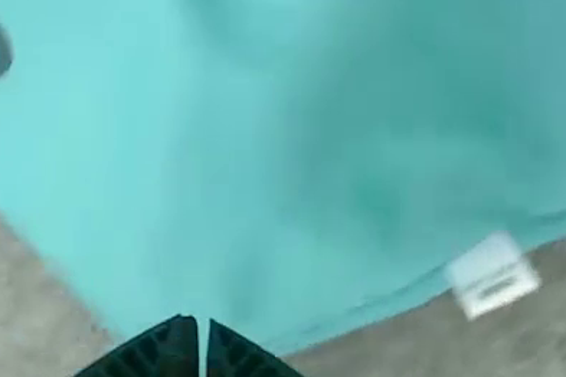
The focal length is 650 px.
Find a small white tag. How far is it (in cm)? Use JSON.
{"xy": [493, 274], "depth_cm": 17.8}
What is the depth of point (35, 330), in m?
0.20
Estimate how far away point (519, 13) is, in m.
0.14
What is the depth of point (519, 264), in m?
0.18
